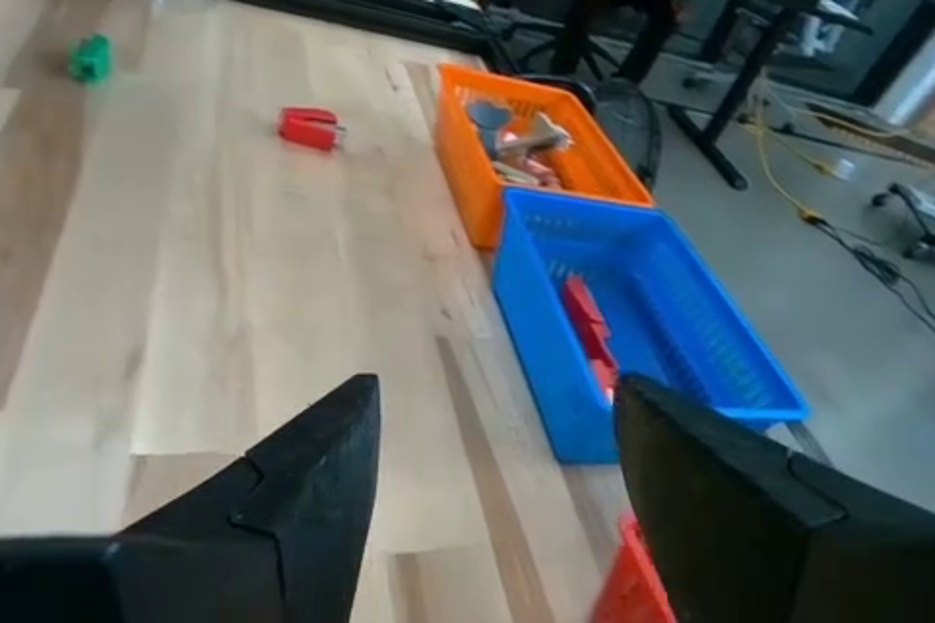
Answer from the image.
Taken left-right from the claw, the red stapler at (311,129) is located 10 cm left.
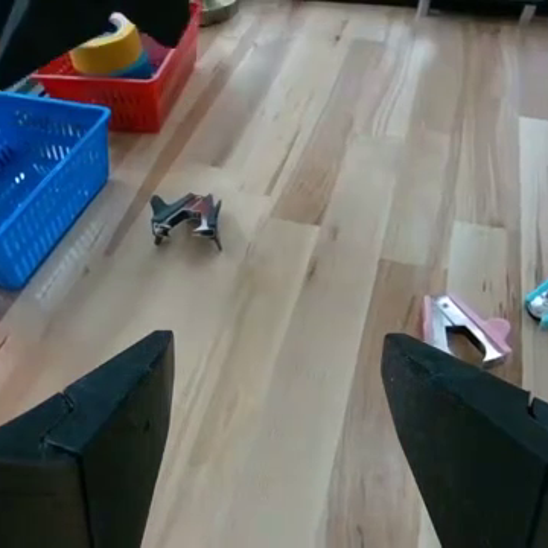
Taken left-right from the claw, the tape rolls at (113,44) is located 11 cm left.
